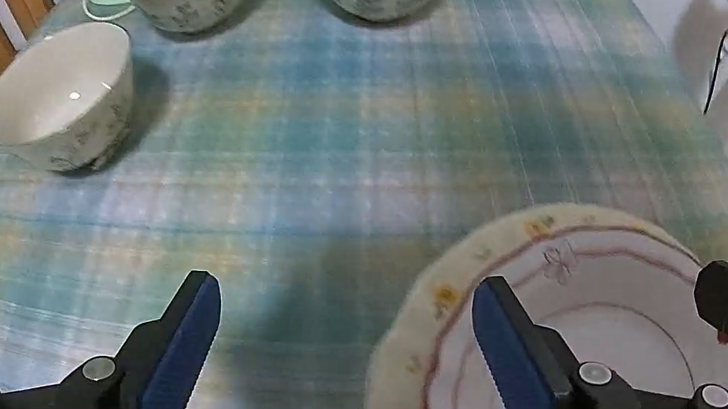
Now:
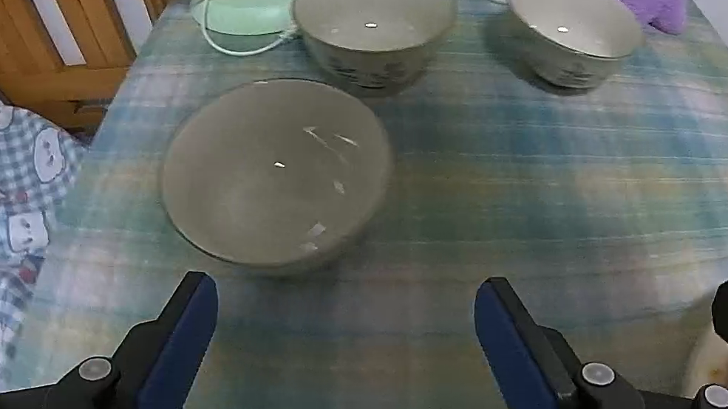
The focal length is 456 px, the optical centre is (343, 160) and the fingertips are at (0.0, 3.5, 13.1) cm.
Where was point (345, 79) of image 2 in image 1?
[160, 26]
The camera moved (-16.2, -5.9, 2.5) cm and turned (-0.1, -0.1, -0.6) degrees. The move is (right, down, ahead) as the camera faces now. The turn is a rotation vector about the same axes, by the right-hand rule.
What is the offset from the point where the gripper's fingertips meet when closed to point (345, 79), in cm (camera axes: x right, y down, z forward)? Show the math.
Match in image 1: (160, 26)
Lens distortion: too large to triangulate
Depth ≈ 34.4 cm
Right of the camera = (x − centre x) × depth / focal length = (345 − 343) × 34.4 / 456 = 0.2 cm
Down from the camera = (y − centre y) × depth / focal length = (79 − 160) × 34.4 / 456 = -6.1 cm
Offset = (right, down, depth) − fingertips = (0.2, -6.1, 34.4) − (0.0, 3.5, 13.1) = (0.2, -9.6, 21.3) cm
Would closing now pinch that exact spot? no
